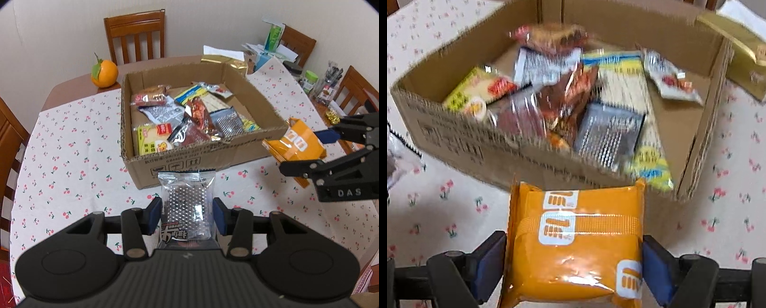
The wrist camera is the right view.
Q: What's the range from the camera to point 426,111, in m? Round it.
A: That's 0.24 m.
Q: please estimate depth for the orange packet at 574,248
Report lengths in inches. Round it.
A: 5 in from the camera.
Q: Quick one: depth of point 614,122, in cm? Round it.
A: 28 cm or so.
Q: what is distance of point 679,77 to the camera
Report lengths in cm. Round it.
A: Estimated at 35 cm.
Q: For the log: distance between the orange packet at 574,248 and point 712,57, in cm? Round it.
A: Just about 33 cm.
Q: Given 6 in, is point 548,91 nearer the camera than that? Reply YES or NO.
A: NO
